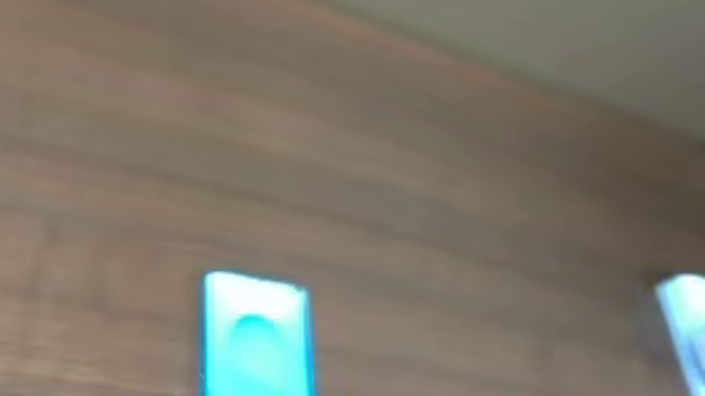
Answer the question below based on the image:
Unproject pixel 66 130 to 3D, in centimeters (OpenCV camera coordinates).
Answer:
(-18.0, -4.3, 49.0)

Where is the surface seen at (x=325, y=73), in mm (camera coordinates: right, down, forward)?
(-24, -101, 657)

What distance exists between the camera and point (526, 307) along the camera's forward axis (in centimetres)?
63.4

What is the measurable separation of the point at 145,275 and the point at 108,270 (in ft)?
0.075

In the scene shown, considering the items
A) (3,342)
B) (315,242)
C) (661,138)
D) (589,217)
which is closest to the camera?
(3,342)

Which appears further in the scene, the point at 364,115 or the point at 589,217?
the point at 589,217

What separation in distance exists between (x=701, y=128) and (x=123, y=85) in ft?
2.129

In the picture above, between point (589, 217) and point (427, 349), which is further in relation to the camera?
point (589, 217)

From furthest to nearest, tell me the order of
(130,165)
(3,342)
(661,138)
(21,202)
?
(661,138)
(130,165)
(21,202)
(3,342)

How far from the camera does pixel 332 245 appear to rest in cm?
56.1

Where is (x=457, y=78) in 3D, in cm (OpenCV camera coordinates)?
(9.2, -10.8, 75.2)

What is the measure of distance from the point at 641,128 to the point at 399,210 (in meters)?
0.380

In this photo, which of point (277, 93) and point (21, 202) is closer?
point (21, 202)

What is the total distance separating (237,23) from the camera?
2.078 ft

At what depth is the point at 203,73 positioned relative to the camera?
583 millimetres

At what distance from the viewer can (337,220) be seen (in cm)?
57.6

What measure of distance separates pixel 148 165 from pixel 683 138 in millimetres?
632

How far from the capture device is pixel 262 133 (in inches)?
22.96

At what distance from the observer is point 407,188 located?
635mm

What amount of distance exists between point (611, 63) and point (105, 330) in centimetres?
57.6

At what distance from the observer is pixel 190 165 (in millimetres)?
531

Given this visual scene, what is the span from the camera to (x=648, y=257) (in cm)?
75.7

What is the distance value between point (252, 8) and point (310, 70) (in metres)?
0.070
